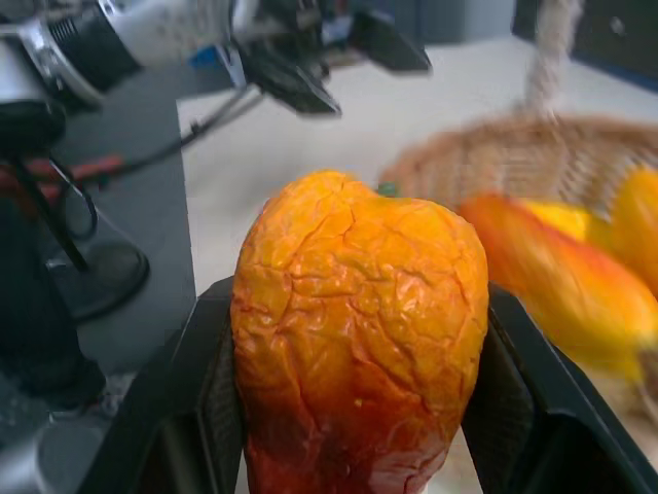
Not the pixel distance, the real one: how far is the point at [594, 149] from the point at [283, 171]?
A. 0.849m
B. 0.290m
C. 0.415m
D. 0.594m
B
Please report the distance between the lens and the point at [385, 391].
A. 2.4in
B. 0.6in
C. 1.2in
A
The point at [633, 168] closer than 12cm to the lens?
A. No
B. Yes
A
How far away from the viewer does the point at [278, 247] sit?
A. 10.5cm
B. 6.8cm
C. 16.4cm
B
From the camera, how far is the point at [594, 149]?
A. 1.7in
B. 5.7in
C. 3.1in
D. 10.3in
D
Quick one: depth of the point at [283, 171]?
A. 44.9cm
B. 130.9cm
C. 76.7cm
A
